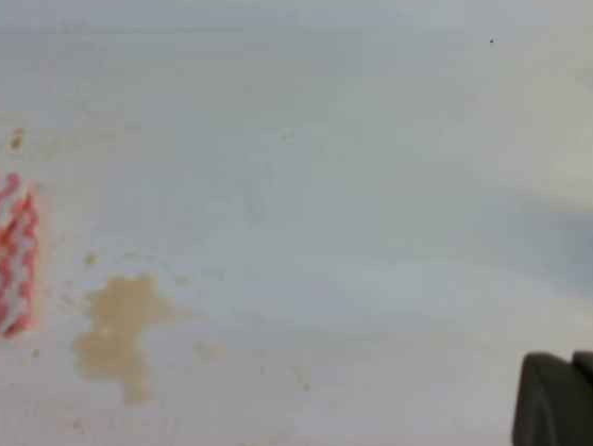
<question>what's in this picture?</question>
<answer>a pale whitish surface with a brown spill and some small spots on it, a bit of red-and-white patterned cloth at the left edge, and dark gripper fingers in the bottom right corner.</answer>
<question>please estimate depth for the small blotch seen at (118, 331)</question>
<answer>Roughly 31.0 cm from the viewpoint.</answer>
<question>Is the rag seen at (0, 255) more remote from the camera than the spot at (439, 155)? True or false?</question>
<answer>false</answer>
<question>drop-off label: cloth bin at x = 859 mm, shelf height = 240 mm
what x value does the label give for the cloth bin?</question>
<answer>859 mm</answer>
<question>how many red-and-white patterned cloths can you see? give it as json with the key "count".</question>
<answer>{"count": 1}</answer>
